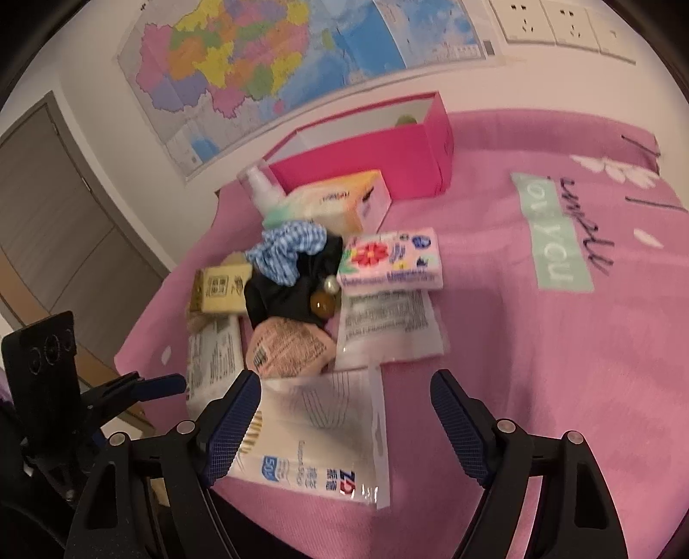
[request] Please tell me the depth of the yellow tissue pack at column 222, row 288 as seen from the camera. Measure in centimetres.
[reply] 25.6 cm from the camera.
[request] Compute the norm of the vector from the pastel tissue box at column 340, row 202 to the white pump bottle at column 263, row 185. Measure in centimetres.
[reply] About 13.3 cm apart.
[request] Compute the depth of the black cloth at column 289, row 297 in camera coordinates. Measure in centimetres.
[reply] 21.3 cm from the camera.
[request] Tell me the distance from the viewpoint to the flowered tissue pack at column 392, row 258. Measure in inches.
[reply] That's 7.1 in.
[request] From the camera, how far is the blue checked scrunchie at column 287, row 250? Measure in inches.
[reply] The blue checked scrunchie at column 287, row 250 sits about 8.0 in away.
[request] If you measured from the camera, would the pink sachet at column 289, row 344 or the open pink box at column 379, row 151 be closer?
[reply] The pink sachet, I think.
